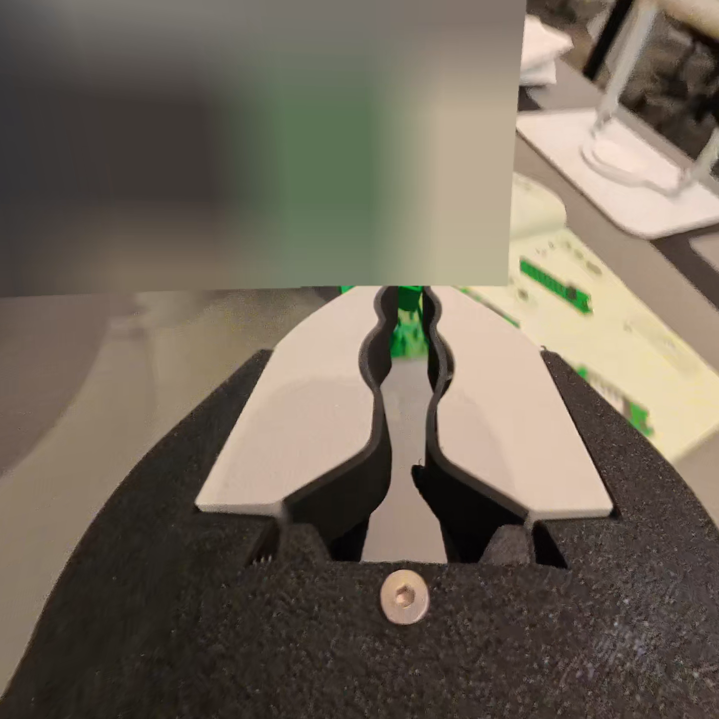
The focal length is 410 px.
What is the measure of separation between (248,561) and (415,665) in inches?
1.03

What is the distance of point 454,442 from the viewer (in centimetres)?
7.4

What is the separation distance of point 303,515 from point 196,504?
0.054 ft

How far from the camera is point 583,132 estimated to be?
452 mm

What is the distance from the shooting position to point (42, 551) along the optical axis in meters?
0.21

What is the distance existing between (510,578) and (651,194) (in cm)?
49.8

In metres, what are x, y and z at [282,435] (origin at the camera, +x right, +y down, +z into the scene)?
(-0.013, 0.013, 0.079)

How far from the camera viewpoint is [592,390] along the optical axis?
0.08 m

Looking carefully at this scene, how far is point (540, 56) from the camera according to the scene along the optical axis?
0.47 meters

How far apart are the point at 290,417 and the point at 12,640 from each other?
0.608 ft

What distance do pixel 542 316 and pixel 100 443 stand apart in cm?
28.2

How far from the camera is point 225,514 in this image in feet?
0.23

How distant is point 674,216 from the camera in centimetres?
37.3

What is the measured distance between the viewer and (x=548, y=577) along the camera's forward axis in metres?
0.05

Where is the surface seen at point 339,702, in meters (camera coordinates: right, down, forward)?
(-0.001, 0.034, 0.047)

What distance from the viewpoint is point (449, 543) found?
0.21 m

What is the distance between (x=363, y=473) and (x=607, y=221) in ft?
1.36

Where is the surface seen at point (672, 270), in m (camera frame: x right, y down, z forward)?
(0.288, -0.082, 0.335)
